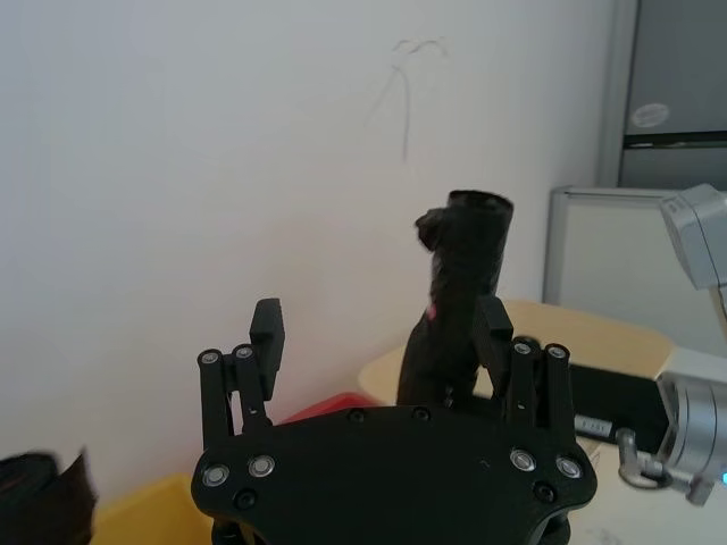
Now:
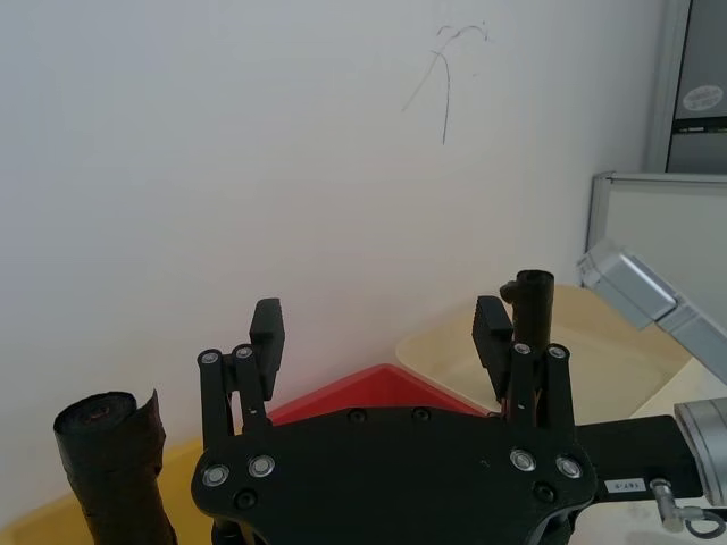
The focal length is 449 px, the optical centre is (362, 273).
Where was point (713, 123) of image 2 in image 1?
[661, 139]
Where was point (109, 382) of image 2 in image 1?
[32, 434]
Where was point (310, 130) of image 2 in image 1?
[263, 147]
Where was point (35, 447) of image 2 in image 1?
out of view
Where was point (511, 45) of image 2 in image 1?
[470, 61]
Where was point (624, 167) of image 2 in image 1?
[579, 181]
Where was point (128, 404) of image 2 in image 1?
[47, 470]
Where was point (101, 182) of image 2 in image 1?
[19, 207]
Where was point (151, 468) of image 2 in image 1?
[80, 537]
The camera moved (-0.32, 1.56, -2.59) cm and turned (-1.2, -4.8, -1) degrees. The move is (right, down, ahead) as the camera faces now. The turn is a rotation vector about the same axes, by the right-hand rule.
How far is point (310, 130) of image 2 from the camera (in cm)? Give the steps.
Match in image 1: (263, 147)
Lens distortion: small
Corrected for the turn = (263, 147) rotated by (1.2, 4.8, 1) degrees = (304, 137)
Shift in y = 137 - 130 = 7 px, too small to triangulate
Depth ≈ 44.0 cm
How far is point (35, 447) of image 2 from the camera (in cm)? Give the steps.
Match in image 1: out of view, so can't triangulate
Depth ≈ 33.3 cm
